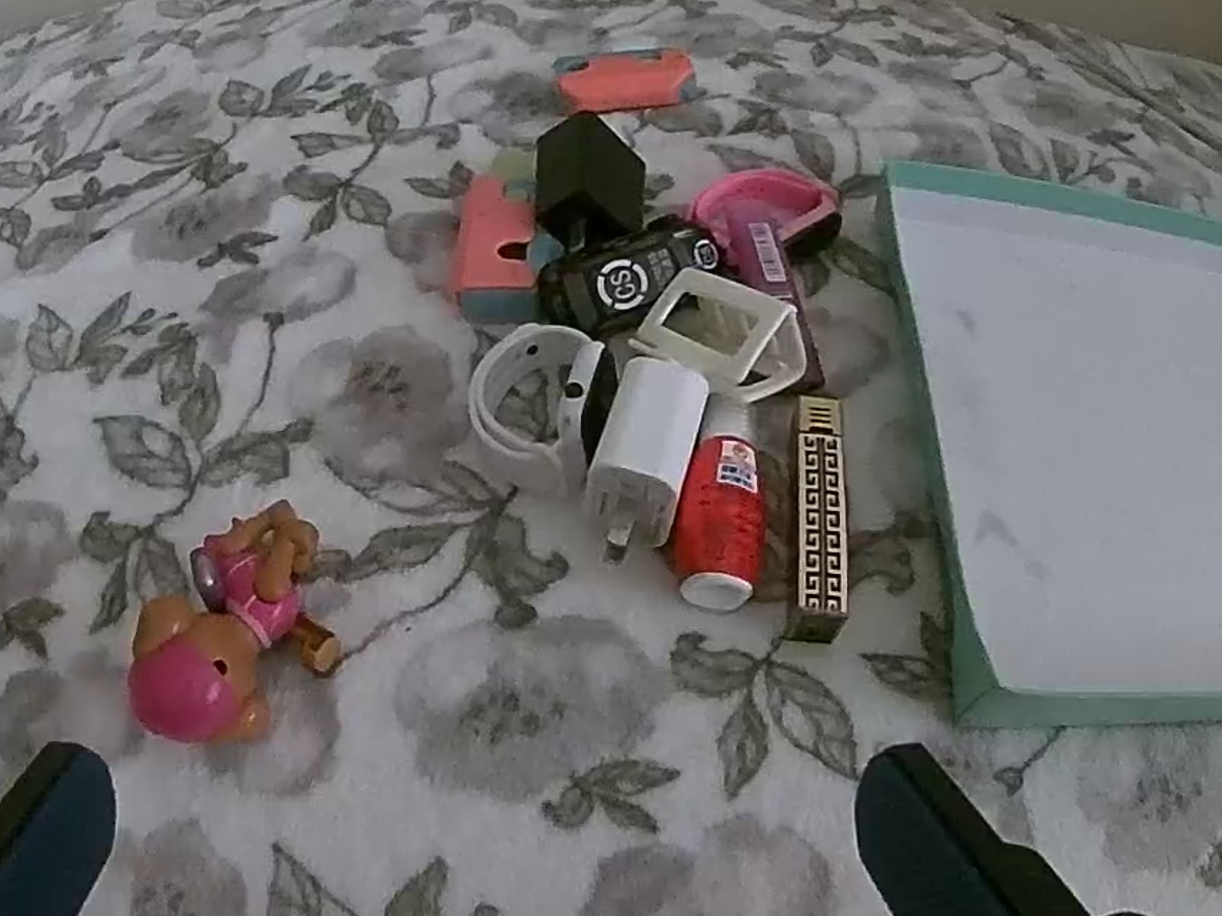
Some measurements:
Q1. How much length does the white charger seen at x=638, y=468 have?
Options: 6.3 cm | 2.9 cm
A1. 6.3 cm

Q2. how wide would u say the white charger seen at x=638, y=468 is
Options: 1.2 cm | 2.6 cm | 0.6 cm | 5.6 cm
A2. 2.6 cm

